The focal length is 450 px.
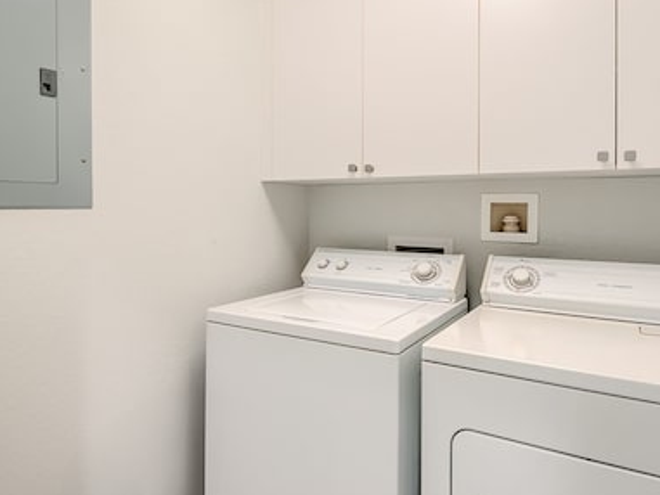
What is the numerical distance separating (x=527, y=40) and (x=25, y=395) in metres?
1.70

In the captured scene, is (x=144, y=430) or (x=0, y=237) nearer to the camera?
(x=0, y=237)

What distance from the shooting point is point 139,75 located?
139 cm

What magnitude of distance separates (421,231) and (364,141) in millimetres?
511

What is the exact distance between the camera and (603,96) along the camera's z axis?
1192mm

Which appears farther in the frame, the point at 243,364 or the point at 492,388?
the point at 243,364

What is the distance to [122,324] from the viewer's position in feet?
4.65

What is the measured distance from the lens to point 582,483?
927mm

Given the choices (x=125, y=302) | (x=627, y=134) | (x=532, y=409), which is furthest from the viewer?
(x=125, y=302)

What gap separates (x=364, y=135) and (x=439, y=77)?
33cm

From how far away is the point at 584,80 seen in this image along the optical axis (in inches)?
47.8

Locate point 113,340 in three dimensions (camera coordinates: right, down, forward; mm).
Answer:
(-640, 269, 1401)

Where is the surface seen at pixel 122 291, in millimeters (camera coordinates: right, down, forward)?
(-623, 127, 1407)

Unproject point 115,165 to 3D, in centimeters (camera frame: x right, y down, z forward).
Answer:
(-63, -25, 135)

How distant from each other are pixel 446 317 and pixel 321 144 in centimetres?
79

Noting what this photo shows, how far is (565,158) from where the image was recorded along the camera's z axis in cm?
126

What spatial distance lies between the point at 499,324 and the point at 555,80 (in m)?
0.74

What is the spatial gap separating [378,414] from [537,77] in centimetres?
107

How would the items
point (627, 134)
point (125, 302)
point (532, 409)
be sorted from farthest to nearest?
point (125, 302)
point (627, 134)
point (532, 409)

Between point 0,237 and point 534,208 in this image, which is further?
point 534,208

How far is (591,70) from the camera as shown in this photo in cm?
120

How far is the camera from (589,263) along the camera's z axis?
145cm

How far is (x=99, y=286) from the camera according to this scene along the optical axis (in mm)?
1350
